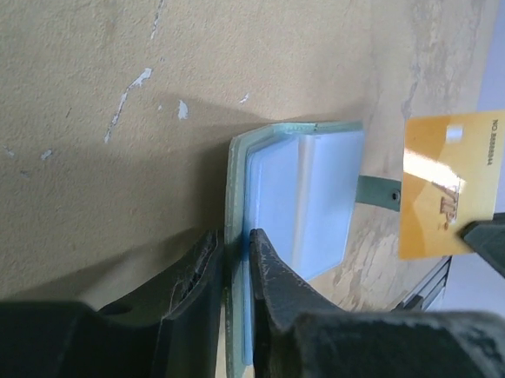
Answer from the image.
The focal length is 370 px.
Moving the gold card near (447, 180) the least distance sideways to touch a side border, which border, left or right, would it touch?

right

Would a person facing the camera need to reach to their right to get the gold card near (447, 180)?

no

